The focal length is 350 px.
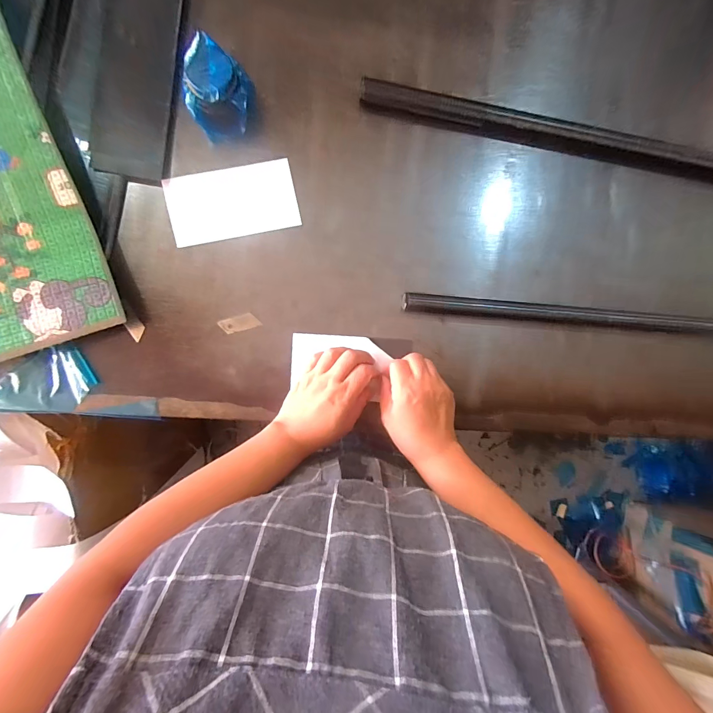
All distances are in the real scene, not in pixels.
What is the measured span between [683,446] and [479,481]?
59.46 inches

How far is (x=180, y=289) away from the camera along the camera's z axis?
1.390 ft

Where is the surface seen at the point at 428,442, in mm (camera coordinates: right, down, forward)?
(77, 92, 372)

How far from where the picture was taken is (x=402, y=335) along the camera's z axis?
44.4 centimetres

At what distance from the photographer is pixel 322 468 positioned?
0.379 metres

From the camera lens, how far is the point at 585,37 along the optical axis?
1.433ft

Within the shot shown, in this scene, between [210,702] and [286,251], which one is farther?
[286,251]

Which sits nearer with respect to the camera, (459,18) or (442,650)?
(442,650)

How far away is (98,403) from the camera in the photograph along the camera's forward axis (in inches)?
15.91

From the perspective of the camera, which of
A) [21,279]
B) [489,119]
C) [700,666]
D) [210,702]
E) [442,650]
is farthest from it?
[700,666]

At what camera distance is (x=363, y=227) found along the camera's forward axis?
429 millimetres

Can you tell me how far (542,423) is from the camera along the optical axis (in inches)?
18.36

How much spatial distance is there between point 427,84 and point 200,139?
11.02 inches

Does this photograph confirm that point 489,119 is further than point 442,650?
Yes

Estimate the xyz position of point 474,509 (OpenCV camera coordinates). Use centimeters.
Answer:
(11.9, 15.4, 34.7)

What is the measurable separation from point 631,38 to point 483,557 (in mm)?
629

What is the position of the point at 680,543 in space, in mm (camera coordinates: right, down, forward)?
(1003, 579, 1068)

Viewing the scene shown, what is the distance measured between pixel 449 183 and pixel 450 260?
93 millimetres

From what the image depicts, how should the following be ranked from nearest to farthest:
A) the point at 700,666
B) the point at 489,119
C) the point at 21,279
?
the point at 21,279 < the point at 489,119 < the point at 700,666

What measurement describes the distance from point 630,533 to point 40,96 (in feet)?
6.227

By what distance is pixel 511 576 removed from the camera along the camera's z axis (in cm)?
19.4

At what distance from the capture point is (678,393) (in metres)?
0.476

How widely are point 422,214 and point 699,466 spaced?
5.247 feet
